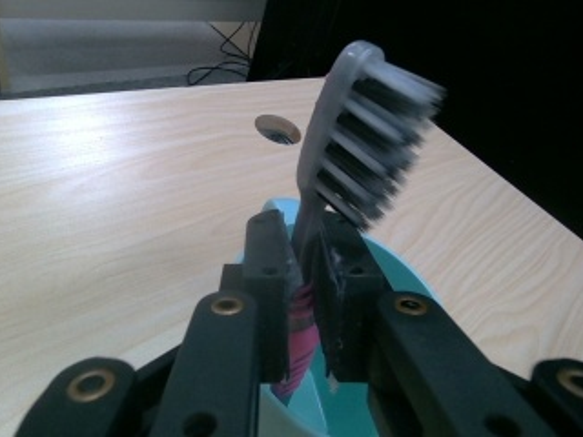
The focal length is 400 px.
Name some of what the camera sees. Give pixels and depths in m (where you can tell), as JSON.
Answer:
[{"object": "teal cup", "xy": [396, 283]}, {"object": "toothbrush", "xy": [354, 146], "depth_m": 0.082}]

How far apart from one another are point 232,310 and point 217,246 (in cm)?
20.4

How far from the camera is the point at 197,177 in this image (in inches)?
12.15

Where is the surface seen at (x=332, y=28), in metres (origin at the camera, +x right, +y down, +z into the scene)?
(0.134, -0.634, 1.327)

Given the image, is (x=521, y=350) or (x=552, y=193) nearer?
(x=521, y=350)

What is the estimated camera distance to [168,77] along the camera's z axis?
1663 millimetres

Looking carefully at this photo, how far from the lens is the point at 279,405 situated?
0.09 meters

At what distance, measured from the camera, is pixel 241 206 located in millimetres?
304

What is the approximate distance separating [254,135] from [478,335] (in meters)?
0.25

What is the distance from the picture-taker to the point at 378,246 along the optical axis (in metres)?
0.17

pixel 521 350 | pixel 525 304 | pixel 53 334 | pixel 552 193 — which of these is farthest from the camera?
pixel 552 193

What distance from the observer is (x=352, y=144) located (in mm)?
82

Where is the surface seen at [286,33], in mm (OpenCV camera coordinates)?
(-18, -641, 1370)

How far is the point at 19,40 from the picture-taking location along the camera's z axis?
1.44 metres

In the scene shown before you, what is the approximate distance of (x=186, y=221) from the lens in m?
0.27

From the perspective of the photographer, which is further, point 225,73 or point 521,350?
point 225,73

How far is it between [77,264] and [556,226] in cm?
48.8

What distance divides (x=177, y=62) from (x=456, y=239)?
169.0cm
